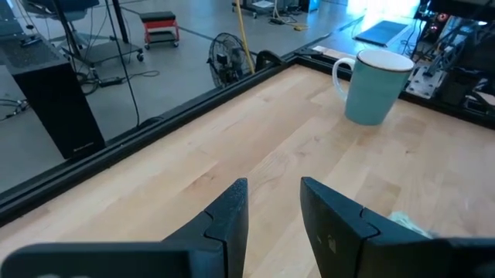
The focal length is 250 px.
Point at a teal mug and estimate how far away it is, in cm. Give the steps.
Location: (380, 68)
Edge pixels: (347, 117), (381, 50)
Apparent span = sqrt((381 - 347)^2 + (117 - 50)^2) = 75 px
True span ≈ 13.4 cm
Distance = focal length * true span / apparent span = 250 * 13.4 / 75 = 44.7 cm
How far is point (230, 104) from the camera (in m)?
0.521
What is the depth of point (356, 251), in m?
0.061
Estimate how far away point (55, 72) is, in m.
1.308
